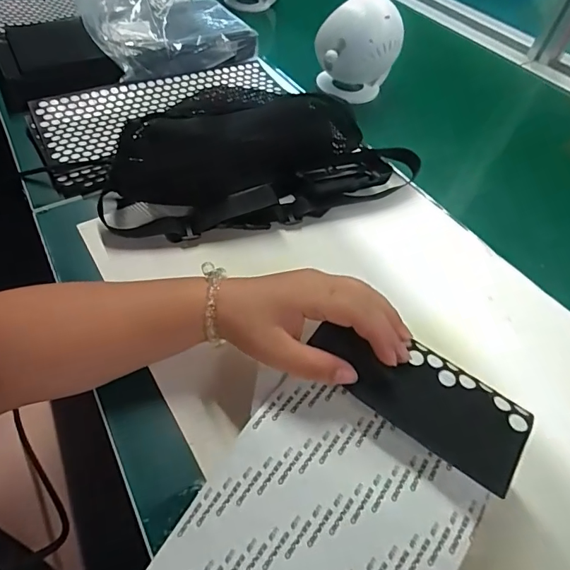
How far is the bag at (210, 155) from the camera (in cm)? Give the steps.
Edge pixels: (97, 213), (419, 157)
Physical size: about 34.3 cm
Size in the image = sqrt((419 - 97)^2 + (213 - 157)^2) = 327 px
Focal length: about 430 px
Distance = focal length * physical size / size in the image = 430 * 34.3 / 327 = 45.1 cm
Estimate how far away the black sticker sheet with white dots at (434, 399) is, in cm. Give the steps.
Edge pixels: (318, 326), (520, 460)
Physical size: about 15.5 cm
Size in the image = sqrt((520 - 318)^2 + (460 - 326)^2) = 242 px
Distance = focal length * physical size / size in the image = 430 * 15.5 / 242 = 27.5 cm
